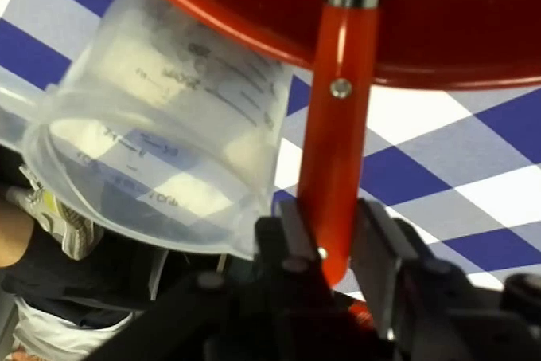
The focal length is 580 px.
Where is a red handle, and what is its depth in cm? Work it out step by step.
Location: (345, 48)
Edges: (304, 140), (362, 148)
Span in the image = sqrt((362 - 304)^2 + (148 - 140)^2) = 59 px
Real span: about 1.6 cm
Distance = focal length * real span / span in the image = 580 * 1.6 / 59 = 15.7 cm
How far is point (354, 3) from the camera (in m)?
0.14
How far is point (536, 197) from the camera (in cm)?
28.5
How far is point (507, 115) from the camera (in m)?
0.24
